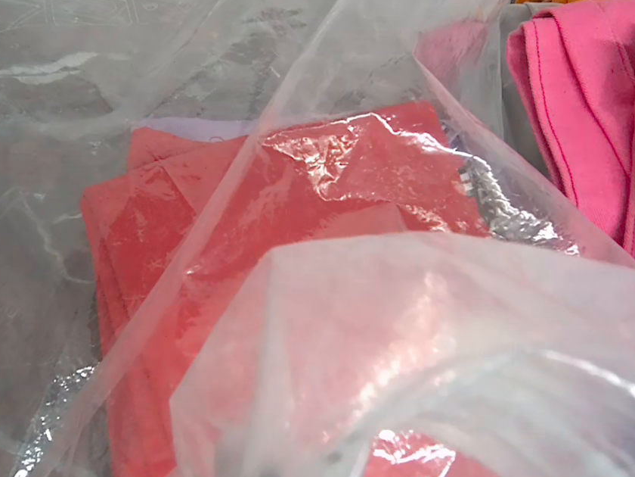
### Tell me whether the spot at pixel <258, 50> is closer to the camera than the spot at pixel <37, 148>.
No.

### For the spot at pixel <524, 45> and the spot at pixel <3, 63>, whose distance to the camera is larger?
spot at pixel <524, 45>

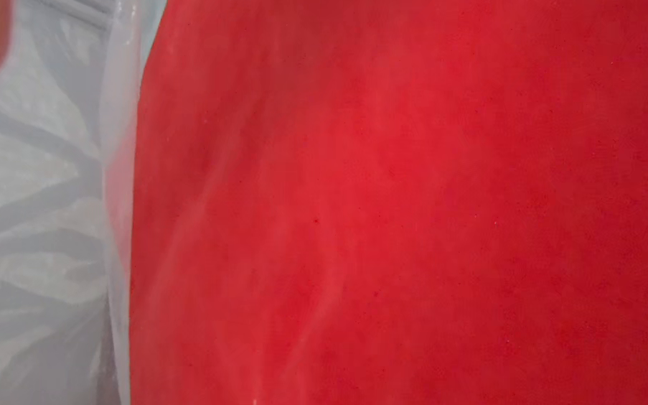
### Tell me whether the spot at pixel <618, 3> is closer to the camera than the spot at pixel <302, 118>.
Yes.

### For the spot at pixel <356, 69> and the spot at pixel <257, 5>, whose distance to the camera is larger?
spot at pixel <257, 5>

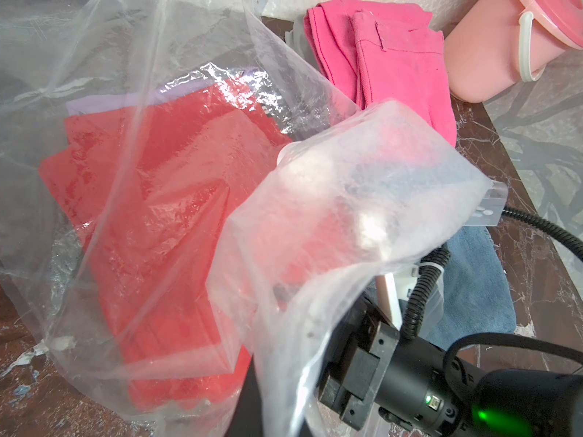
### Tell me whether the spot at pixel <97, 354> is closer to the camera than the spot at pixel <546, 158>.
Yes.

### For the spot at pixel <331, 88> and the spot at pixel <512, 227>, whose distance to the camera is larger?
spot at pixel <512, 227>

